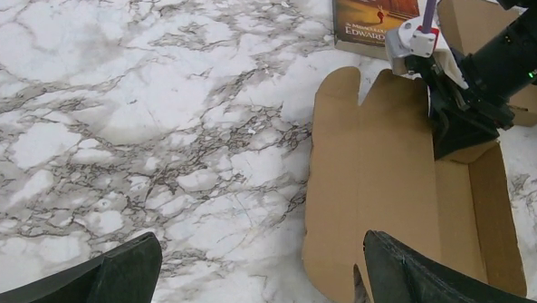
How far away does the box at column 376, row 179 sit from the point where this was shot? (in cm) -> I'd say 36.3 cm.
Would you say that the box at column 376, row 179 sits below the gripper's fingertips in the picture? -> No.
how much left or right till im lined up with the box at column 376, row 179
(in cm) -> 10.8 cm to the right to line up with the box at column 376, row 179.
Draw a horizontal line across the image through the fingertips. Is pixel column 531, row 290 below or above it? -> In the image, pixel column 531, row 290 is below the fingertips.
